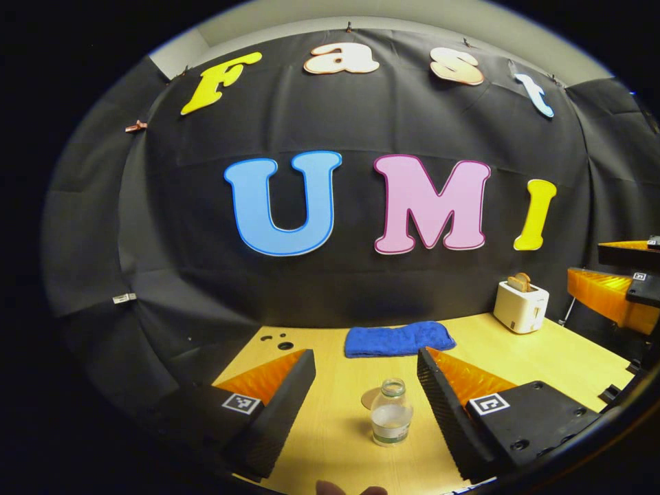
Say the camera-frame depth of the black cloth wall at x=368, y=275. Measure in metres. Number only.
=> 0.63
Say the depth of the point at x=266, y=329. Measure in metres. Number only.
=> 0.77
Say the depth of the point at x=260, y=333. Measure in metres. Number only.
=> 0.74
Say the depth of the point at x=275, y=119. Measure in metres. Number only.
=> 0.53
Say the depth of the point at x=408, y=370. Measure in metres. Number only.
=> 0.48
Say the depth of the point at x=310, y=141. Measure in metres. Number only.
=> 0.54
